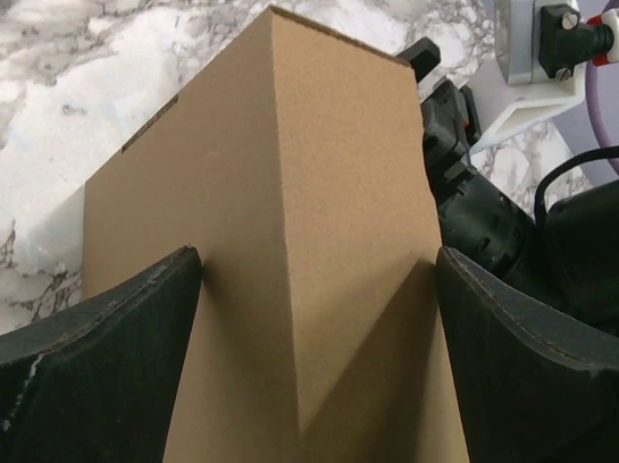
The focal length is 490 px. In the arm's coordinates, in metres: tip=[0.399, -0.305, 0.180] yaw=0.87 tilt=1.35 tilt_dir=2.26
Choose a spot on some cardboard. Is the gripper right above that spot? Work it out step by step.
Cardboard: at (267, 174)
Spot straight below the gripper: (137, 325)
Error right in the picture ≈ -0.028 m (measured parallel to the ground, though from here the point appears right of the landing spot)
Error up in the picture ≈ 0.014 m
Picture right, in the arm's axes = (cos(yaw), sin(yaw)) = (cos(0.87), sin(0.87)) = (0.645, 0.764)
Picture up, in the arm's axes = (-sin(yaw), cos(yaw)) = (-0.764, 0.645)
Move = error right × picture right + error up × picture up = -0.028 × (0.645, 0.764) + 0.014 × (-0.764, 0.645) = (-0.029, -0.012) m
New position = tip + move = (0.399, -0.305) + (-0.029, -0.012) = (0.370, -0.317) m
Distance to move = √((-0.029)² + (-0.012)²) = 0.031 m
Lined up (within 0.02 m)? 0.031 ≥ 0.02, so no
